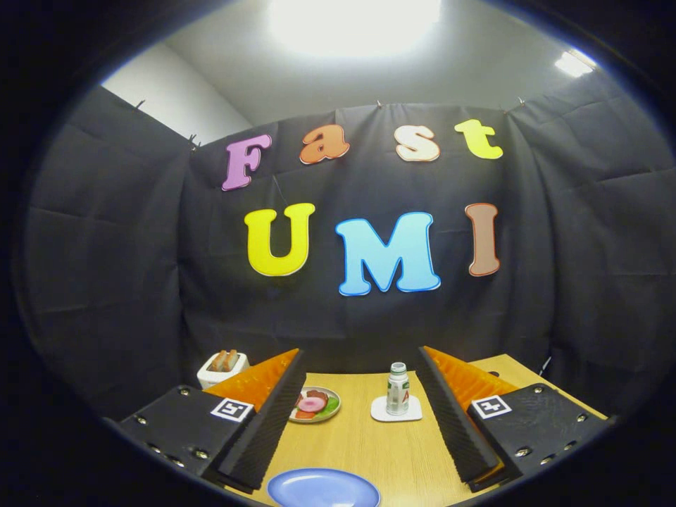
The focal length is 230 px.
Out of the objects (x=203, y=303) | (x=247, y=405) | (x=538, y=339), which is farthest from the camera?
(x=203, y=303)

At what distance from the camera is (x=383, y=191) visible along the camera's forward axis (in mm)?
802

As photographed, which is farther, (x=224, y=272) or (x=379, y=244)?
(x=224, y=272)

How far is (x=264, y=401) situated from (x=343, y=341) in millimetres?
779

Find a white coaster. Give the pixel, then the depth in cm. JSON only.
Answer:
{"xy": [382, 411], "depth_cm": 48.6}

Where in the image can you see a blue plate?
(322,489)

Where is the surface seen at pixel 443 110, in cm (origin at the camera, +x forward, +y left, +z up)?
(77.2, -44.9, 76.1)

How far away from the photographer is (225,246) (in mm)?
934

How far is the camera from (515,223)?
0.682 meters

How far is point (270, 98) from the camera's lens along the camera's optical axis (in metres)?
1.644

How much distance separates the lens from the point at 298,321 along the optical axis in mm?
834

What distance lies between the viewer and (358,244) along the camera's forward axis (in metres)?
0.803

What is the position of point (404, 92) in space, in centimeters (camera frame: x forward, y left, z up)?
(147.1, -51.7, 162.5)

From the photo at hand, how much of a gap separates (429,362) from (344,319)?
2.351 feet

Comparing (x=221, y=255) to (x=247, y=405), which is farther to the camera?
(x=221, y=255)

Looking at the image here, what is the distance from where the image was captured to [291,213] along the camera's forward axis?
34.55 inches

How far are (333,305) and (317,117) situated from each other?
0.944 m

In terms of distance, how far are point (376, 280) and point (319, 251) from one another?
0.238 meters

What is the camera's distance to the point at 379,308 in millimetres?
773

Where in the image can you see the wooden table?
[399, 458]
